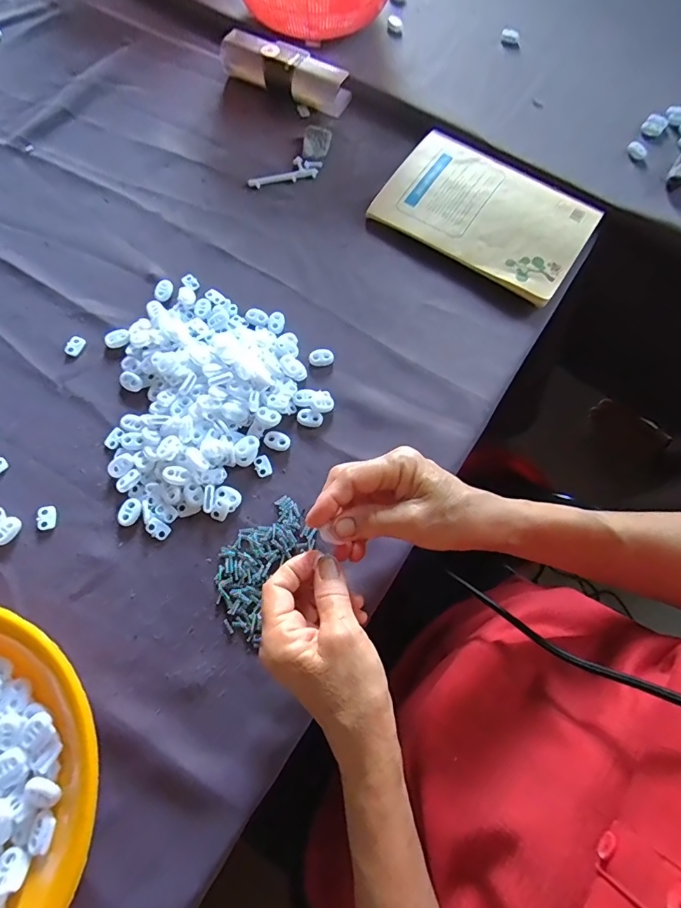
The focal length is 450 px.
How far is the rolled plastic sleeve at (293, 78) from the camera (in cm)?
53.0
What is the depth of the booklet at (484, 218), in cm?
46.8
